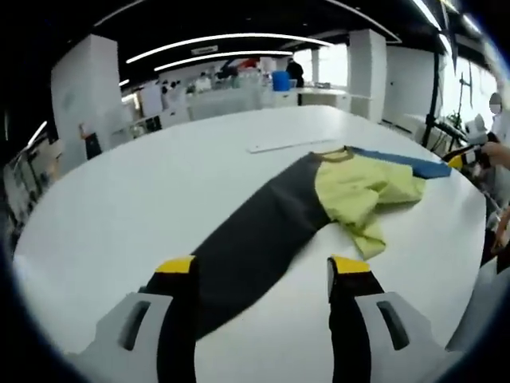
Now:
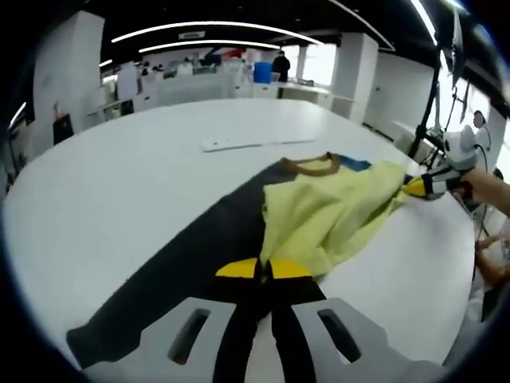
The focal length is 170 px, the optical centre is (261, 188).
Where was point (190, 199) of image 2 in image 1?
[248, 185]
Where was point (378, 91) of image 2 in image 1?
[392, 85]
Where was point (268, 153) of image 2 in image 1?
[300, 151]
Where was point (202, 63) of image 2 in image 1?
[219, 76]
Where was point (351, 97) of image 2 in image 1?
[368, 95]
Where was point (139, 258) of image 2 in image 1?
[213, 228]
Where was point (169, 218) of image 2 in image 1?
[233, 199]
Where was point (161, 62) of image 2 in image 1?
[178, 78]
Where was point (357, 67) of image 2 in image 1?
[369, 64]
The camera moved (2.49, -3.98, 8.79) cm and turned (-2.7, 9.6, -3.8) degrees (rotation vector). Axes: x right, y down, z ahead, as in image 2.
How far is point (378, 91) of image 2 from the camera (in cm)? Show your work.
Same point in image 1: (392, 85)
Lens distortion: too large to triangulate
Estimated depth ~ 308.6 cm
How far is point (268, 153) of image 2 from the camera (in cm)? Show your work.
Same point in image 1: (300, 151)
Lens distortion: small
With the camera's turn undone = (300, 151) rotated by (2.7, -9.6, 3.8) degrees = (274, 145)
Disparity in y = 145 - 153 = -8 px, too small to triangulate
Estimated depth ~ 36.6 cm
